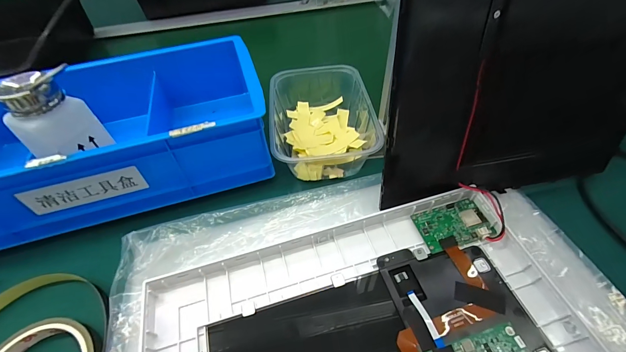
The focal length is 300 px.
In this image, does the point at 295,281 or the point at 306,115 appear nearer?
the point at 295,281

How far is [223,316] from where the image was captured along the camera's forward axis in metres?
0.237

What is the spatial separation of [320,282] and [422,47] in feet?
0.628

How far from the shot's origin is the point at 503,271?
0.845 feet

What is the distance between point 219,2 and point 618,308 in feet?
2.585

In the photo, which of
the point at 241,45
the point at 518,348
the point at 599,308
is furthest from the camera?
the point at 241,45

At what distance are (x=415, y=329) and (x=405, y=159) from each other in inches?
5.08

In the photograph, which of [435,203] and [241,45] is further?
[241,45]

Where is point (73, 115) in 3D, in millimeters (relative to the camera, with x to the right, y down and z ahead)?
(-208, -53, 261)

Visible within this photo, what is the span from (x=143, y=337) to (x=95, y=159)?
0.148 m

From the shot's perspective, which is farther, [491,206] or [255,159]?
[255,159]

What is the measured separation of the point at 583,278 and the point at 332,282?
8.00 inches

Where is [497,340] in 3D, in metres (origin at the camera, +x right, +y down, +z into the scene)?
(0.128, 0.115, 0.209)

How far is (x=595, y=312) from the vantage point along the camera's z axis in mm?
225

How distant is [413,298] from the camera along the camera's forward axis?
0.768 ft

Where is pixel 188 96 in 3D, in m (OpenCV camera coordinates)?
(-0.183, -0.117, 0.441)

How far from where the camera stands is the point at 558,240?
263mm

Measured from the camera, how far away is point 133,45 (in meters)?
0.642

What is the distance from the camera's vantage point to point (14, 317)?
0.269 meters

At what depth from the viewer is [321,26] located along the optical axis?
2.147 ft

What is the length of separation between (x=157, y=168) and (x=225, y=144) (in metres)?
0.068

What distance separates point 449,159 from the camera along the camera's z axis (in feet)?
0.837

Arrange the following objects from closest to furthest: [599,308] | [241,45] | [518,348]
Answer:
[518,348] < [599,308] < [241,45]
